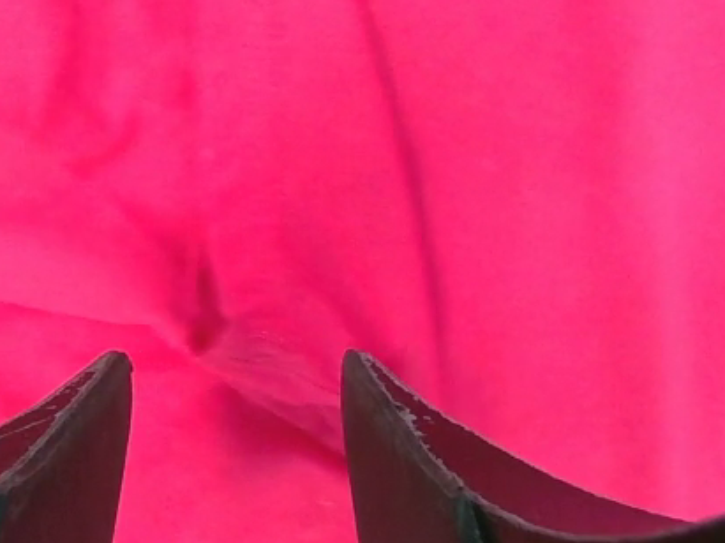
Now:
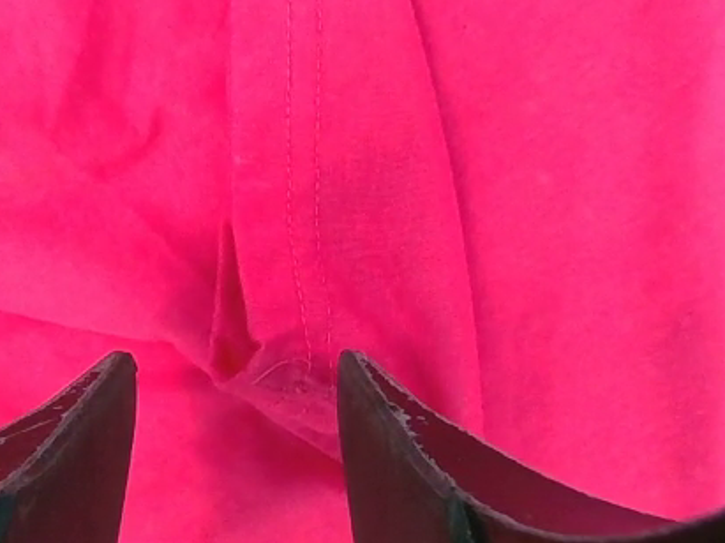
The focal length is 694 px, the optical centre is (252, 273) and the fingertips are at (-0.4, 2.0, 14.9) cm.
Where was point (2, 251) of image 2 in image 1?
out of view
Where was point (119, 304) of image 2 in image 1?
[100, 290]
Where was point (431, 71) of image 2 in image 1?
[381, 69]
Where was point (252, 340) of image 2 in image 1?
[224, 319]
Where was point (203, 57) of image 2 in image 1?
[173, 61]
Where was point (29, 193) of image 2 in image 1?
[15, 189]
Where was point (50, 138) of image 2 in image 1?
[34, 139]
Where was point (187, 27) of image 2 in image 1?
[158, 35]
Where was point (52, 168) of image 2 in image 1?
[36, 166]
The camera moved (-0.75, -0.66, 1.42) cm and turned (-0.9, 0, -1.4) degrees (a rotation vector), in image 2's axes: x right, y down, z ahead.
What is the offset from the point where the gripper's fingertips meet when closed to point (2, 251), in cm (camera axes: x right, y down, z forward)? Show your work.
Match in image 1: out of view, so can't triangulate
Estimated depth ≈ 16.0 cm
Right of the camera = (x − centre x) × depth / focal length = (2 − 252) × 16.0 / 694 = -5.8 cm
Down from the camera = (y − centre y) × depth / focal length = (251 − 273) × 16.0 / 694 = -0.5 cm
Offset = (right, down, depth) − fingertips = (-5.8, -0.5, 16.0) − (-0.4, 2.0, 14.9) = (-5.4, -2.5, 1.1) cm
Between the fingers? no
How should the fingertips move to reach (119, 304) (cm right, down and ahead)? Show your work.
Match in image 1: (100, 290)
Lens distortion: small
With the camera's turn undone = (100, 290) rotated by (0.9, 0, 1.4) degrees = (100, 275)
Shift in y = 275 − 304 = -29 px
Pixels from centre = 275 − 273 = 2 px
Depth = (focal length × move down − pixels from centre × move ahead) / shift = (694 × (-0.66) − 2 × 1.42) / (-29) = (-458.04 − 2.84) / (-29) = -460.88 / (-29) = 15.9 cm
Right of the camera = (x − centre x) × depth / focal length = (119 − 252) × 15.9 / 694 = -3.0 cm
Down from the camera = (y − centre y) × depth / focal length = (304 − 273) × 15.9 / 694 = 0.7 cm
Offset = (right, down, depth) − fingertips = (-3.0, 0.7, 15.9) − (-0.4, 2.0, 14.9) = (-2.6, -1.3, 1.0) cm
Between the fingers? no
